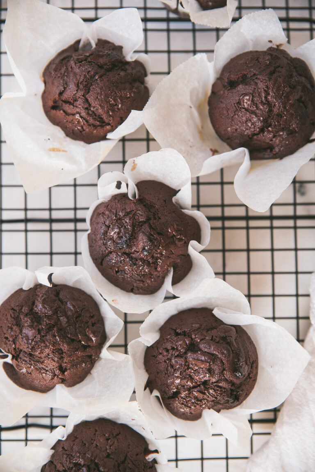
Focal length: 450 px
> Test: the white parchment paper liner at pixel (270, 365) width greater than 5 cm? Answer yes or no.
yes
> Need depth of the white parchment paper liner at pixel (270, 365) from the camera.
about 27.9 cm
